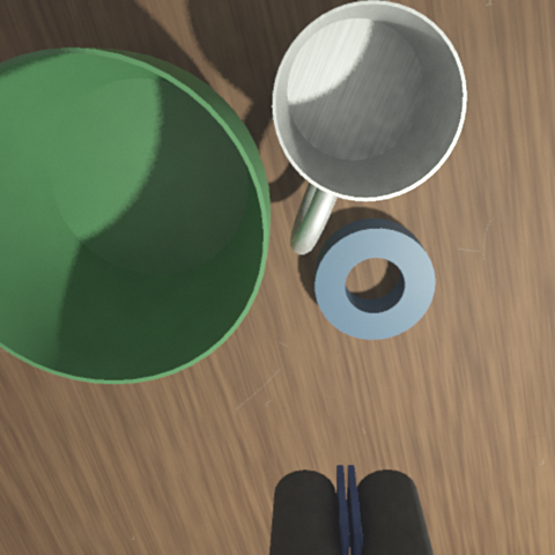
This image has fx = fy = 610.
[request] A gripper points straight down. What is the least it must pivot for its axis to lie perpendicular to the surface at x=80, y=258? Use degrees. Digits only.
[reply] 69
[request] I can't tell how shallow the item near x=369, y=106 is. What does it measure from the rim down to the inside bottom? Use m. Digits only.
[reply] 0.07
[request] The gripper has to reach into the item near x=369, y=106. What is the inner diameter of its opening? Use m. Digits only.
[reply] 0.07
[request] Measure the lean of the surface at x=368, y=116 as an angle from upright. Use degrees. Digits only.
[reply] 90
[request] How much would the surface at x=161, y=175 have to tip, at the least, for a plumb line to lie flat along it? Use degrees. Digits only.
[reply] 90
